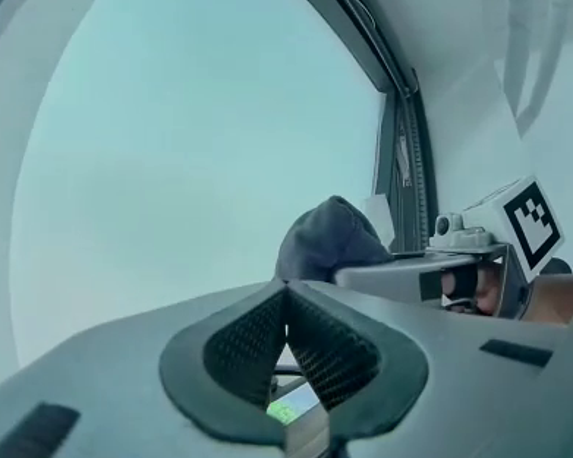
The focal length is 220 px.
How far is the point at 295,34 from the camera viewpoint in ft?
0.974

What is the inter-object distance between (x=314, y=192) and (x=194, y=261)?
0.244 m

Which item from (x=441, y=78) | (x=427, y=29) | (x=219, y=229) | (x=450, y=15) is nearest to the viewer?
(x=219, y=229)

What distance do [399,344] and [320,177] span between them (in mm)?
378

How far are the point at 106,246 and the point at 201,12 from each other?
0.300 metres

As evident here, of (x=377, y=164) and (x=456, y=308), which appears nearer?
(x=456, y=308)

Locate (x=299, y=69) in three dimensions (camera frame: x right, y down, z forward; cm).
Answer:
(2.5, -28.1, 32.4)

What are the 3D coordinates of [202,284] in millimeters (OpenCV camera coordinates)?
(-105, 73, 277)

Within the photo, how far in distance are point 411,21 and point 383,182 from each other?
473 millimetres

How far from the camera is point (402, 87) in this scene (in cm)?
52.0

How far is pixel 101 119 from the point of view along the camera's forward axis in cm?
15.5

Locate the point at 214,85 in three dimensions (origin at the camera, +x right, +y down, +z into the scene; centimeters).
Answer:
(-9.1, -17.5, 22.8)

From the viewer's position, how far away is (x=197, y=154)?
23.7cm

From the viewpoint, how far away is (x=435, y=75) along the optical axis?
1.728 ft

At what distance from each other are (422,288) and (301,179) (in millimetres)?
279

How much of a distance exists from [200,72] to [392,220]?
584 mm

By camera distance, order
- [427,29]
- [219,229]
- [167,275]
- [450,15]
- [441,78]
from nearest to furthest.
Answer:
[167,275] → [219,229] → [450,15] → [427,29] → [441,78]

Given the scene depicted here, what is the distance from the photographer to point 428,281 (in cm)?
13.4

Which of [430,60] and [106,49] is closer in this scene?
[106,49]

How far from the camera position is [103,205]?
17.8 cm

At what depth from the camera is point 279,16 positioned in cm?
26.3

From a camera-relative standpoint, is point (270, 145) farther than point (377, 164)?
No

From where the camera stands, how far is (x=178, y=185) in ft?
0.752
